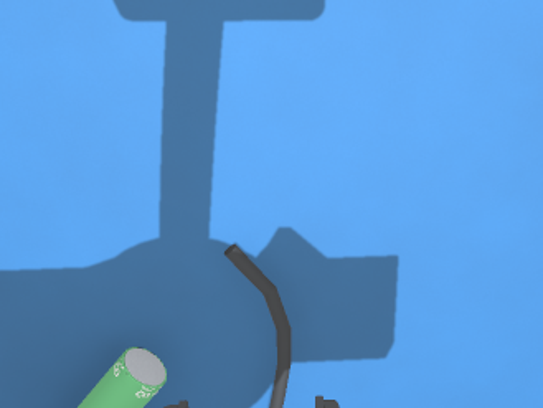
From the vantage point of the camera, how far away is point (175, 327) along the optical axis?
0.22m

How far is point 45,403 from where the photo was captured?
0.24m

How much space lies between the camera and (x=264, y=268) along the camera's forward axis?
0.21 metres

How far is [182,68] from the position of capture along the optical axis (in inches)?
7.24

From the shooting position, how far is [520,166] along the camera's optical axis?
7.70 inches

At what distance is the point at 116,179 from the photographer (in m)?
0.20

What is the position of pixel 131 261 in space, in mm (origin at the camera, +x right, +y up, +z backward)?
(-48, -20, -210)

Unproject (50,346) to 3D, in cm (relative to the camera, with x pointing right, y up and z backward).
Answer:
(-8.0, -5.2, -22.5)

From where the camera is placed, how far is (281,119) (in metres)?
0.19

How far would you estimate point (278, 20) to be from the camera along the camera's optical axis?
17.8 centimetres

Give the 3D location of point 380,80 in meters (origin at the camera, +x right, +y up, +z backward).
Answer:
(0.033, 0.037, -0.185)

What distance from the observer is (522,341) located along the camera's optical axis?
225mm
